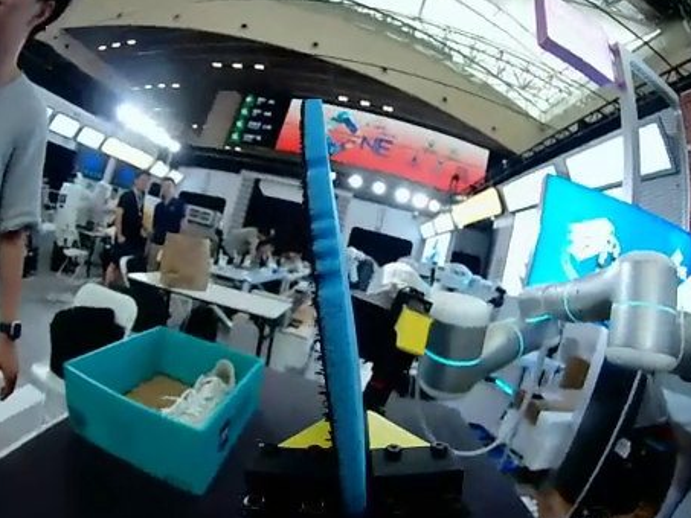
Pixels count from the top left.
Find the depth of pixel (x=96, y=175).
Pixel (x=96, y=175) sits about 503.8 cm away.
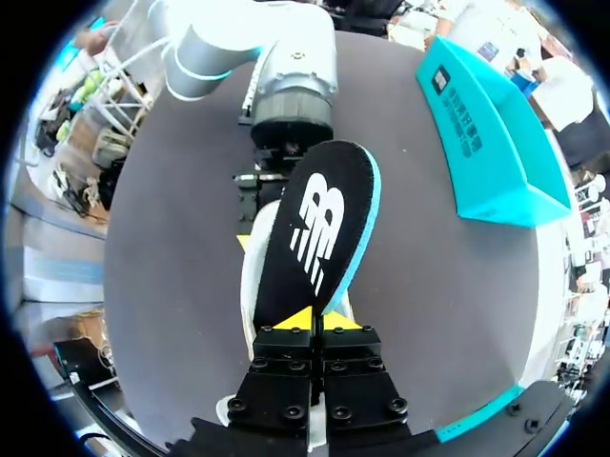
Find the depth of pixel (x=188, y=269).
Pixel (x=188, y=269) sits about 23.0 cm away.
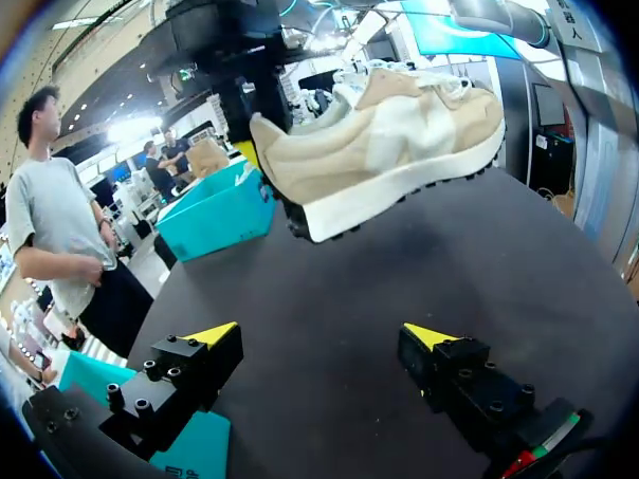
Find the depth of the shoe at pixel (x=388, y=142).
The shoe at pixel (x=388, y=142) sits about 15.2 cm away.
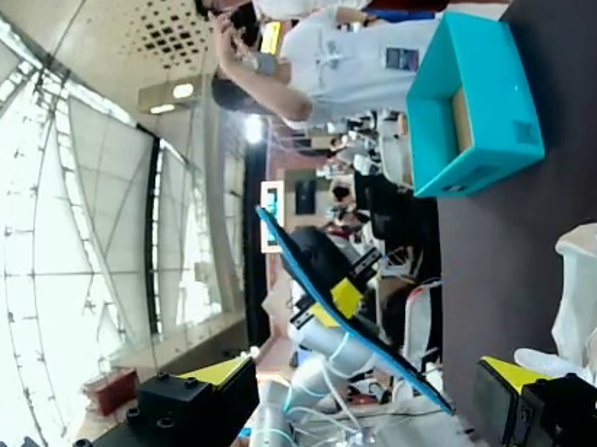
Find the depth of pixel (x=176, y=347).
Pixel (x=176, y=347) sits about 600.9 cm away.
